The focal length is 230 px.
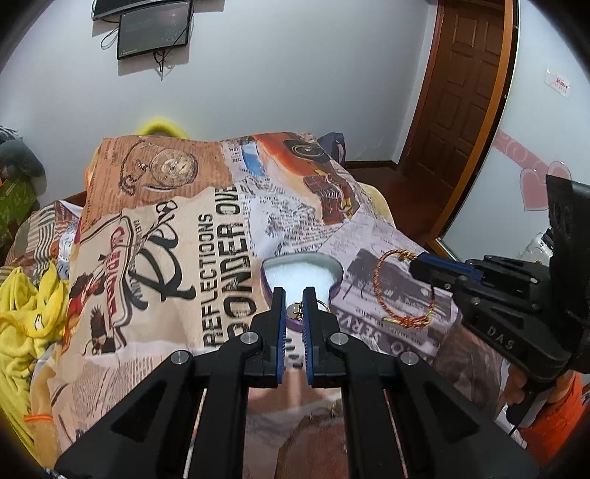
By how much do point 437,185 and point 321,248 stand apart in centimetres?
182.6

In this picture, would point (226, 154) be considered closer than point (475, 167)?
Yes

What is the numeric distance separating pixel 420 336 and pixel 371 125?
1.897 m

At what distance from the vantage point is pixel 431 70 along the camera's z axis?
1302 millimetres

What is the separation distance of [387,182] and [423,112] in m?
0.773

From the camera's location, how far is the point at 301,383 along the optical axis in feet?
0.627

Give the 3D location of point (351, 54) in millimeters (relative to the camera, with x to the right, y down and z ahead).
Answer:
(393, -1286, 1166)

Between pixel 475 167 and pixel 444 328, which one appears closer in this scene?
pixel 444 328

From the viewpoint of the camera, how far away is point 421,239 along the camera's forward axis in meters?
1.374

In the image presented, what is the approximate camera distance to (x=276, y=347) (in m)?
0.076

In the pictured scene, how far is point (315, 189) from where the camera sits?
0.525 metres

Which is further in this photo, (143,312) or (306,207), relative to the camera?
(306,207)

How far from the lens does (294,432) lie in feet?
0.471

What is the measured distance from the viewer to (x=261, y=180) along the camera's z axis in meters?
0.574

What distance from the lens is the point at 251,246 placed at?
12.50 inches

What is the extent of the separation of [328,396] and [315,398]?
1.4cm

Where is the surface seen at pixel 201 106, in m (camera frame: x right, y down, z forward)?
(-0.548, -0.765, 1.076)

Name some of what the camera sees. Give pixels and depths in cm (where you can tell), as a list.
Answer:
- wooden door (454, 92): 121.1 cm
- printed bedspread (184, 240): 30.3 cm
- purple heart-shaped jewelry box (301, 275): 27.4 cm
- pale round charm (295, 310)
